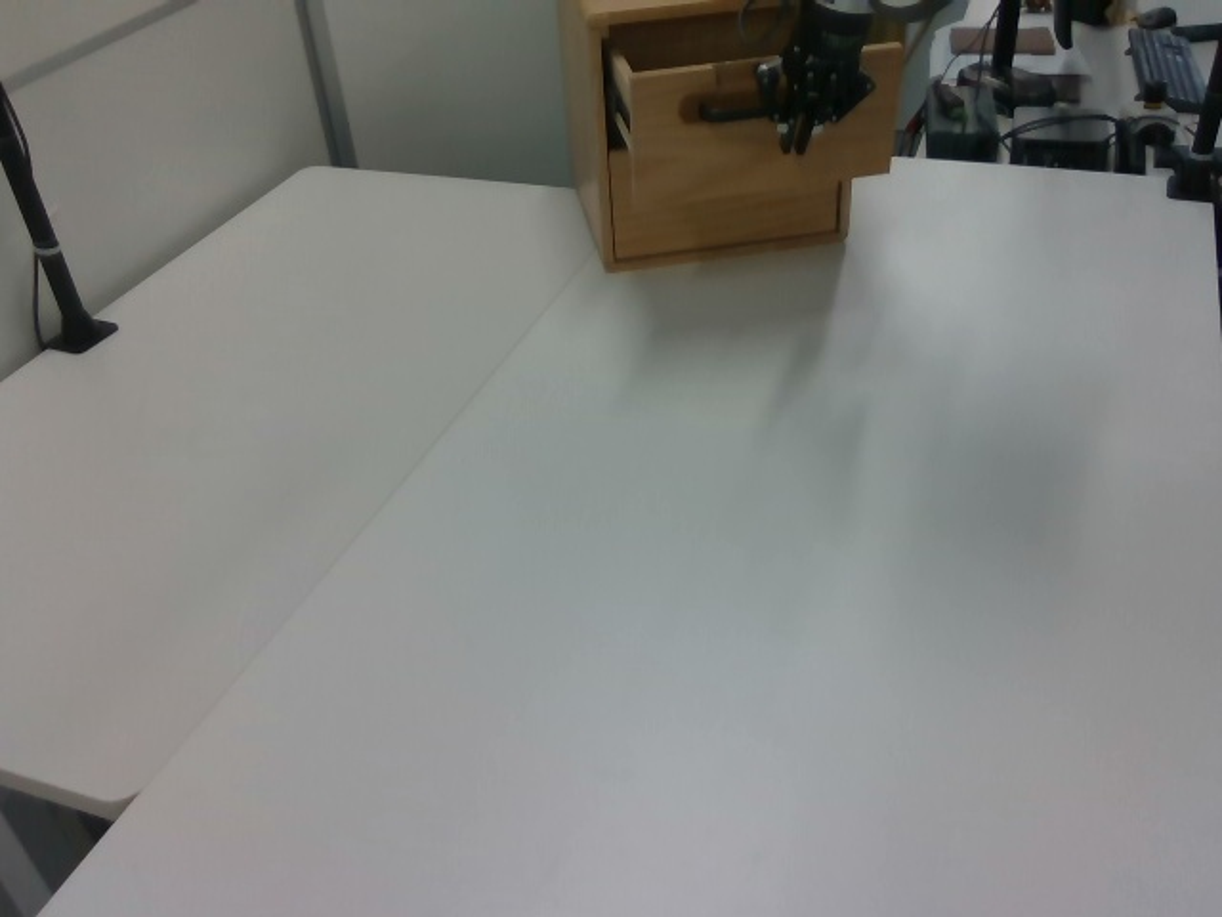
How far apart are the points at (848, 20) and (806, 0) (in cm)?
4.7
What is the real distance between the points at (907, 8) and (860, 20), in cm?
16.4
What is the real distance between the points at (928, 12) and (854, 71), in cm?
22.1
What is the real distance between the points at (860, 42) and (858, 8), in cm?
5.0
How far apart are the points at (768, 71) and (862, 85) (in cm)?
10.5
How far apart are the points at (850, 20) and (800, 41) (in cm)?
5.2
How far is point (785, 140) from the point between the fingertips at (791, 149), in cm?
2.1
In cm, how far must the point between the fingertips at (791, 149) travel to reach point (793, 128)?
3.7
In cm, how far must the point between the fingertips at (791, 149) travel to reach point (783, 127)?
3.8
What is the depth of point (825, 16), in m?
1.143
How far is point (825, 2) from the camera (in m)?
1.121
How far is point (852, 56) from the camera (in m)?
1.173
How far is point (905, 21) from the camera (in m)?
1.014
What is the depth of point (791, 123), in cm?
125.0
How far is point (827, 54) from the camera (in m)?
1.163
